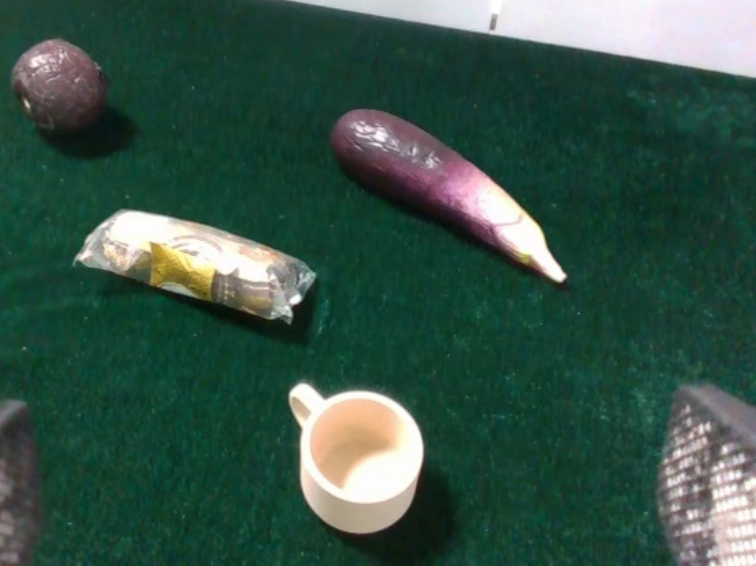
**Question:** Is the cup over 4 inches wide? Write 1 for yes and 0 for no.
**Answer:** 0

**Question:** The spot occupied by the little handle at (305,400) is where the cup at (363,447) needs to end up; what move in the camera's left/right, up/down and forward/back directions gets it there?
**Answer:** 1 inch left, 1 inch up, 0 inches back

